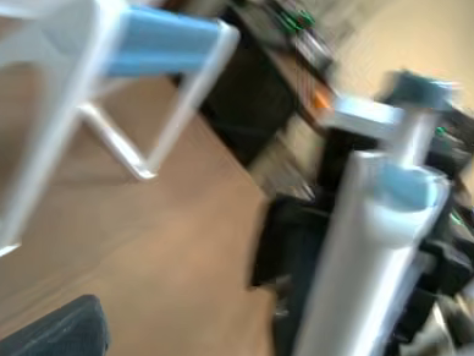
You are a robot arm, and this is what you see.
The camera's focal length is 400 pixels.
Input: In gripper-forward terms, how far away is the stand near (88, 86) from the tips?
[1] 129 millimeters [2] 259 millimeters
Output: 2
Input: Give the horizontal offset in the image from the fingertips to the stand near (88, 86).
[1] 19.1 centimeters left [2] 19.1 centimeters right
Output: 1
